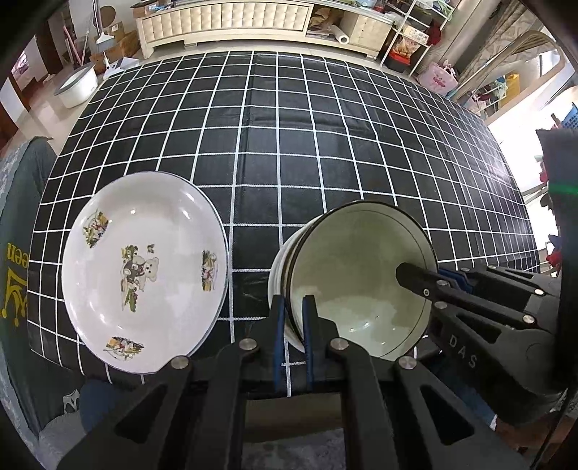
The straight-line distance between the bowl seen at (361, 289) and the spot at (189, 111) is 31.8 cm.
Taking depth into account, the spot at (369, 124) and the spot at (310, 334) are 33.8 cm apart.
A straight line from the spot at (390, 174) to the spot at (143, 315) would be 33.6 cm long.
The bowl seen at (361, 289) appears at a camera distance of 15.1 cm.
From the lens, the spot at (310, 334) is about 8.4 cm away.
